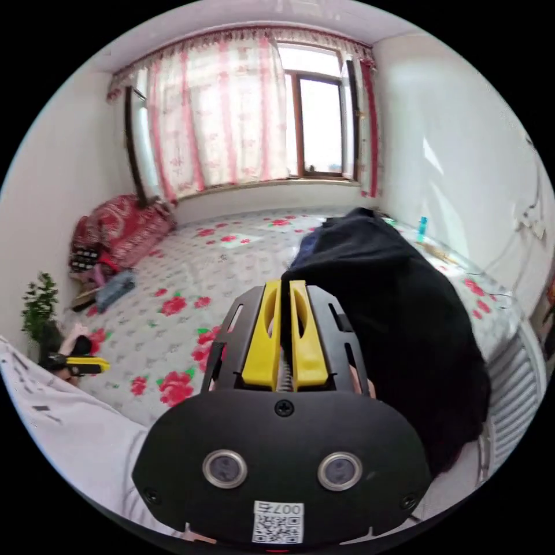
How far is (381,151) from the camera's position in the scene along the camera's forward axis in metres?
1.47

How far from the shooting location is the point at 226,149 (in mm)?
1425

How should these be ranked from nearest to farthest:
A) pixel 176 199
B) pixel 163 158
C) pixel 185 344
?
pixel 185 344
pixel 163 158
pixel 176 199

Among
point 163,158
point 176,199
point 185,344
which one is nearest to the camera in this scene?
point 185,344

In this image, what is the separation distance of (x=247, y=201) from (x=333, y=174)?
1.22 metres

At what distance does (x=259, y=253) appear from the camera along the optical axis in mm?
1112

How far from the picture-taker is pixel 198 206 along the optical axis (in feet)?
5.80

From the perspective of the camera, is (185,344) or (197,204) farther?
(197,204)

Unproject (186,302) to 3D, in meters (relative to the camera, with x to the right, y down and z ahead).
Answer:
(-0.460, 0.108, 0.754)

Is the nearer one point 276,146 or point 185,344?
point 185,344

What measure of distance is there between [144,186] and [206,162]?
74.3cm

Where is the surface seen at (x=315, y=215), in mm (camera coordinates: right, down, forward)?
(461, -758, 1774)

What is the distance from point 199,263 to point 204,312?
1.675 ft

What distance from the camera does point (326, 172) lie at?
5.987ft

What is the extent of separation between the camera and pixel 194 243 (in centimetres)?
136.5

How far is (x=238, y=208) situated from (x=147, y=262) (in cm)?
122.9

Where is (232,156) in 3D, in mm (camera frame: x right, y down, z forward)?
(-496, -1423, 1494)

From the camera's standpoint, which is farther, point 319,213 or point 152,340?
point 319,213

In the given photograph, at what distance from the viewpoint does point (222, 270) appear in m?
0.97

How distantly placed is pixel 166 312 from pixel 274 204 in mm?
1740

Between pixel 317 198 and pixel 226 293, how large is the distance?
1.78 meters

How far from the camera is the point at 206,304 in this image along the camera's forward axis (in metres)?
0.73

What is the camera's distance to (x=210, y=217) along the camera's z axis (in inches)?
74.64
